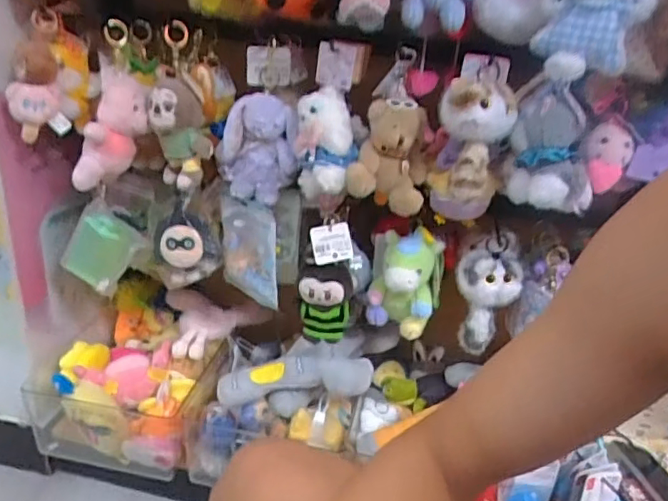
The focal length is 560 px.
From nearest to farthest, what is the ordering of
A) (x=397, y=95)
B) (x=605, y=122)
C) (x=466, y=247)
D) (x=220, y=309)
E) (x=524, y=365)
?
(x=524, y=365), (x=605, y=122), (x=397, y=95), (x=466, y=247), (x=220, y=309)

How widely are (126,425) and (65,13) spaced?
594 millimetres

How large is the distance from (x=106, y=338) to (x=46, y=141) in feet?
1.293

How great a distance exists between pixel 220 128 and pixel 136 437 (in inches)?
19.23

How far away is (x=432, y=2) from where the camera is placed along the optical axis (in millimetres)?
674

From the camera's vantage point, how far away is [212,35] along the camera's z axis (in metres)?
0.867

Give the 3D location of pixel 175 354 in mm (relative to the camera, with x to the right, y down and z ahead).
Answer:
(-268, 175, 944)

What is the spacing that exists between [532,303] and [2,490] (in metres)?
0.932

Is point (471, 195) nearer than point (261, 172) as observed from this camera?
Yes

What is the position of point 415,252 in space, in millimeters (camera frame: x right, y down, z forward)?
(115, 3, 786)

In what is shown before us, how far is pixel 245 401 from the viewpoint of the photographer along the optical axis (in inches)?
35.94

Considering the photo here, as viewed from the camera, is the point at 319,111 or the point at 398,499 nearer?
the point at 398,499

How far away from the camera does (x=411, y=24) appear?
686 millimetres

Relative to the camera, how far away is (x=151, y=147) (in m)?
0.810

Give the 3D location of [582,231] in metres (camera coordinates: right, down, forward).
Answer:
(0.354, -0.027, 0.799)

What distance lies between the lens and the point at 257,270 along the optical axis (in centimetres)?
80.0

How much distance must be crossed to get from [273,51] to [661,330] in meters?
0.579

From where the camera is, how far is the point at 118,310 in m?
1.062

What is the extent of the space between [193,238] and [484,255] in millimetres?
408

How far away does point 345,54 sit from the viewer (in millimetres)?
699

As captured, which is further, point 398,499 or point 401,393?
point 401,393

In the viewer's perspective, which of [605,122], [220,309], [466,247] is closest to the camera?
[605,122]

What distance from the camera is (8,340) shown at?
89.7 cm
